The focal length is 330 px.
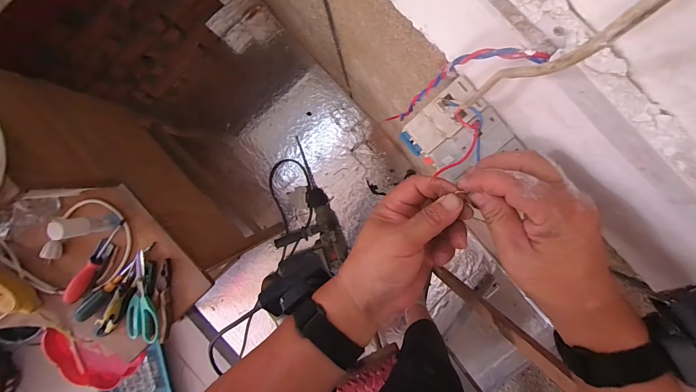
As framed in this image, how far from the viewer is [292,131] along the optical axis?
112.0 cm

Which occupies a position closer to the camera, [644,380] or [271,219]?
[644,380]

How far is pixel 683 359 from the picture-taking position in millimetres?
215

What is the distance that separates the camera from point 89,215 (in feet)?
2.257

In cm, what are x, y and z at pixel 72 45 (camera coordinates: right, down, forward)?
(-66.7, -36.5, 79.2)

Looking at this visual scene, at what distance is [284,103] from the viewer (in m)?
1.113

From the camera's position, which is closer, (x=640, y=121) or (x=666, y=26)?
(x=666, y=26)

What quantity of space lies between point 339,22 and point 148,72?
0.821m

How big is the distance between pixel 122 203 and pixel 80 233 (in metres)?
0.084

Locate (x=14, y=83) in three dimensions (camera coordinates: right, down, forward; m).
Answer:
(-0.607, -0.204, 0.594)

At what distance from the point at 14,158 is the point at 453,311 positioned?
1.146 meters

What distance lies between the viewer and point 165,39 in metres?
1.006

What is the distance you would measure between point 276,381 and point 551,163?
279mm

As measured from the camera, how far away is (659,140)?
0.158 metres

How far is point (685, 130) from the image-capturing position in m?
0.155

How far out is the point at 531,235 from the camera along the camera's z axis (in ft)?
0.795

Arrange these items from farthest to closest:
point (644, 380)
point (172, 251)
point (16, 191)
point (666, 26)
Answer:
point (172, 251) → point (16, 191) → point (644, 380) → point (666, 26)

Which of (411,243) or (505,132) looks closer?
(411,243)

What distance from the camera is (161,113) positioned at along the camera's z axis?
1.195m

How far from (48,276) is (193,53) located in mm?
792

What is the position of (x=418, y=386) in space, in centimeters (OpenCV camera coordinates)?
(15.0, 40.5, 69.4)

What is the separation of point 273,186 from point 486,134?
92.7 cm

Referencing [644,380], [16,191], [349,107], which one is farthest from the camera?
[349,107]
